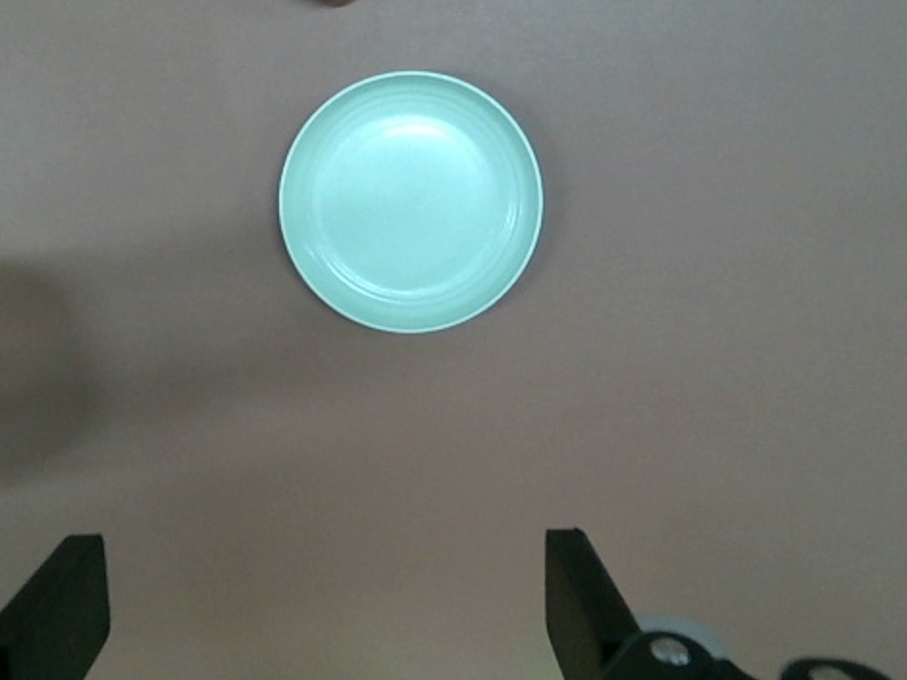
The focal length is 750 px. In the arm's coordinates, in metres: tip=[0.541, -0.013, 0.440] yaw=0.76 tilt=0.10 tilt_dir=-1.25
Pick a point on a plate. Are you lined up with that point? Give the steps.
Plate: pixel (413, 185)
Spot straight below the gripper: (394, 215)
Gap right in the image: about 0.015 m
Gap up in the image: about 0.023 m
Image right, in the arm's axes = (cos(yaw), sin(yaw)) = (cos(0.76), sin(0.76)) = (0.725, 0.689)
Image up, in the arm's axes = (-sin(yaw), cos(yaw)) = (-0.689, 0.725)
Move = gap right * image right + gap up * image up = 0.015 * (0.725, 0.689) + 0.023 * (-0.689, 0.725) = (-0.005, 0.027) m
Goal = tip + move = (0.541, -0.013) + (-0.005, 0.027) = (0.536, 0.014) m
Length of the move = sqrt((-0.005)^2 + 0.027^2) = 0.027 m
Lined up (within 0.02 m)? 0.027 >= 0.02, so no
